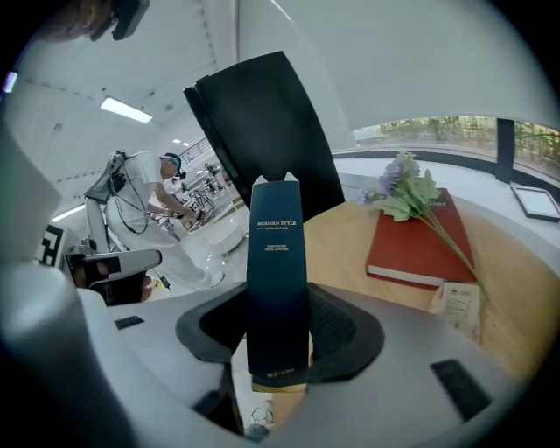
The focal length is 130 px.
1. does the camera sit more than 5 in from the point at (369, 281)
yes
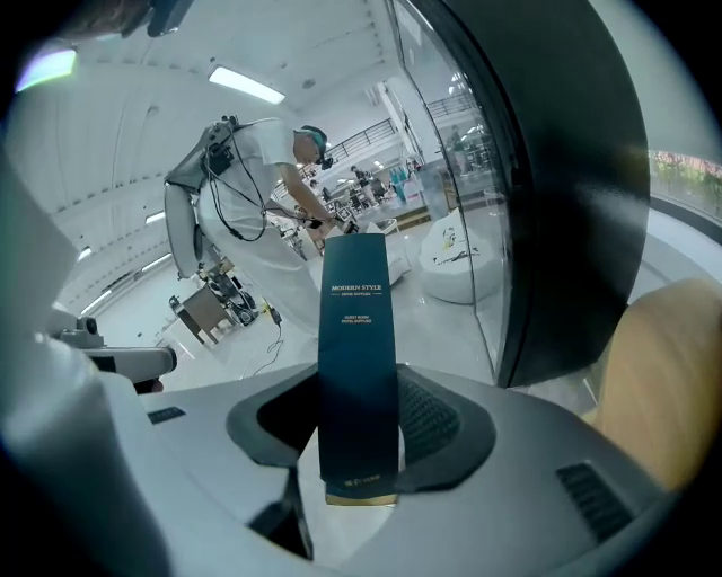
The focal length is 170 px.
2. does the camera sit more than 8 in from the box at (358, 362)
no
